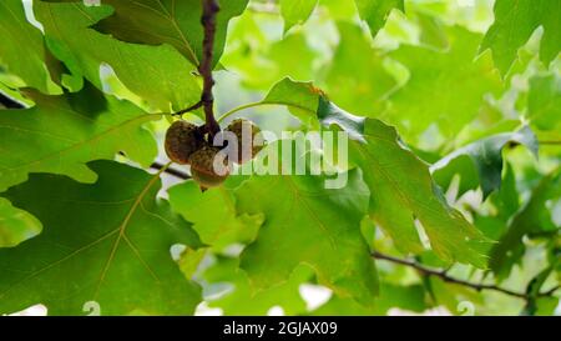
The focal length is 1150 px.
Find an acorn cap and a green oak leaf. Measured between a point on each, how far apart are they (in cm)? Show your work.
Acorn cap: at (182, 141), depth ≈ 45.2 cm
Green oak leaf: at (392, 179), depth ≈ 44.7 cm
Gap in the image plane ≈ 8.3 cm
Depth gap = 45.2 − 44.7 = 0.5 cm
Distance = √(gap in the image plane² + depth gap²) = √(8.3² + 0.5²) = 8.3 cm
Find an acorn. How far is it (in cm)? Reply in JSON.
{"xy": [244, 140], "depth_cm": 45.2}
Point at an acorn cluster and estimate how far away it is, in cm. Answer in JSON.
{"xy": [208, 154], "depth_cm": 44.5}
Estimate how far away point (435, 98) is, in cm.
64.8
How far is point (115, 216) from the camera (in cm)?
47.8
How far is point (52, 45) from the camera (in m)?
0.472
